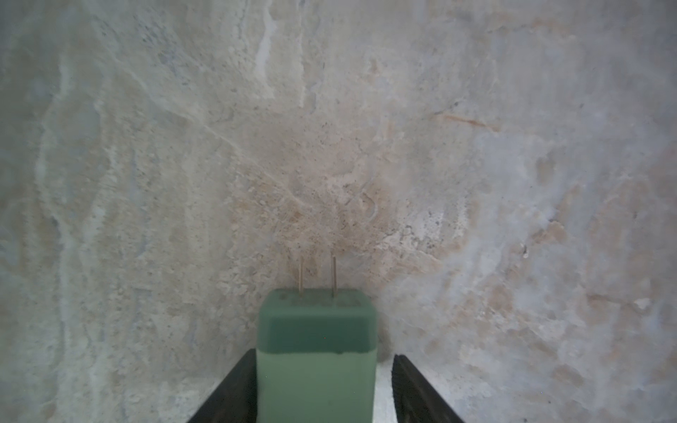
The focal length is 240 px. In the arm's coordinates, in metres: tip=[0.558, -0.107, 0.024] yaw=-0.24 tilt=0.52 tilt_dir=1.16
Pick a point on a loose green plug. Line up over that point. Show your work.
Loose green plug: at (317, 322)
Where the gripper would land: (329, 355)
Offset right in the picture ≈ -0.006 m
Offset up in the picture ≈ 0.019 m
Picture right, in the arm's axes = (cos(yaw), sin(yaw)) = (cos(-0.24), sin(-0.24)) = (0.971, -0.238)
Picture up, in the arm's axes = (-sin(yaw), cos(yaw)) = (0.238, 0.971)
Move = offset right · picture right + offset up · picture up = -0.006 · (0.971, -0.238) + 0.019 · (0.238, 0.971) = (-0.001, 0.020) m
New position = tip + move = (0.558, -0.107) + (-0.001, 0.020) = (0.557, -0.087) m
Length of the move = √((-0.001)² + 0.020²) = 0.02002 m
Lined up already (within 0.02 m)? 0.02002 ≥ 0.02, so no
